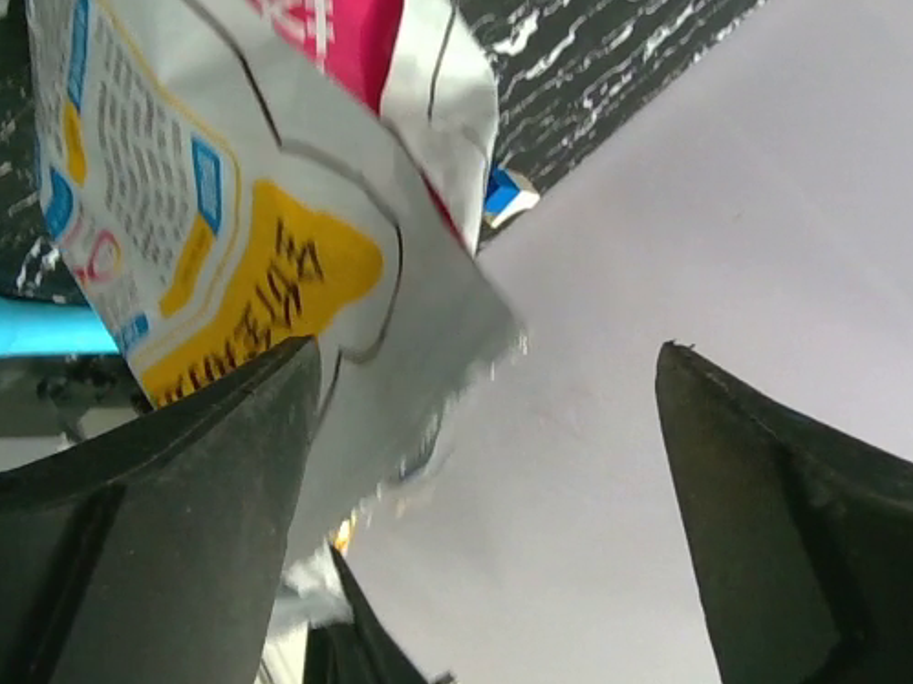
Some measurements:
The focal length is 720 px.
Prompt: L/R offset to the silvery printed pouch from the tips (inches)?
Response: It's 2.2 in left.

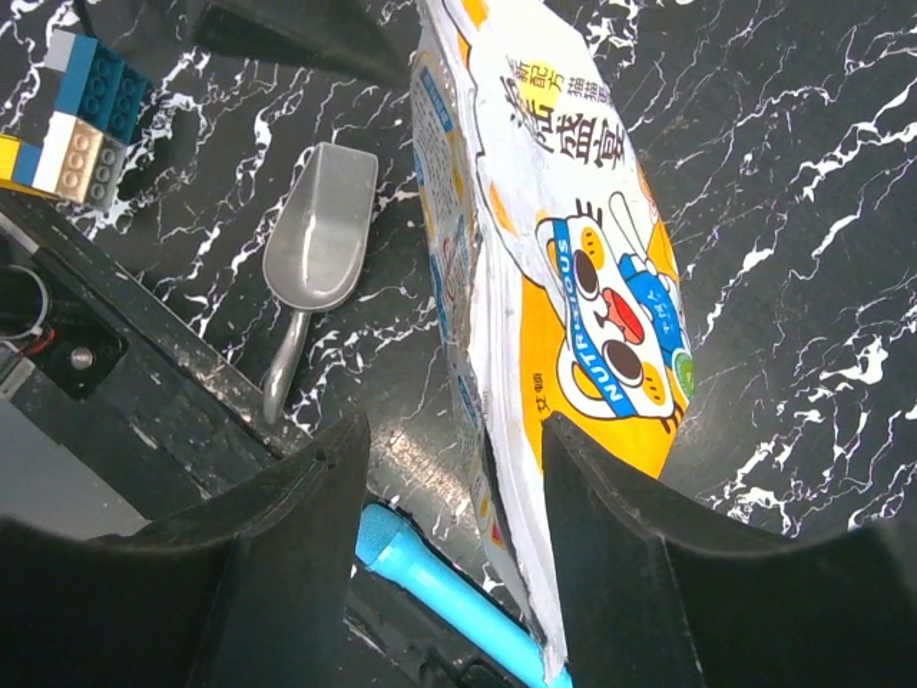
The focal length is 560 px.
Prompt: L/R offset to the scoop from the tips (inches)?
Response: It's 4.8 in left.

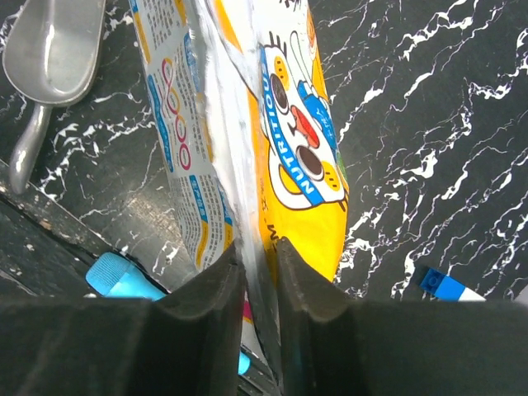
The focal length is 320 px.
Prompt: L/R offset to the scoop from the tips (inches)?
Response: It's 8.7 in left.

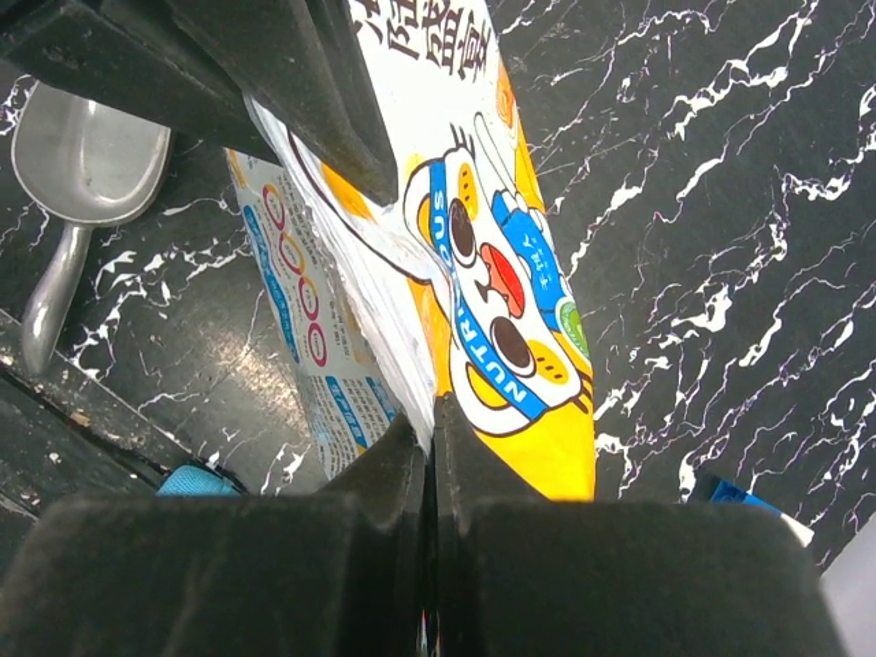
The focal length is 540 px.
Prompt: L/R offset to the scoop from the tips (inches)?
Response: It's 8.8 in left.

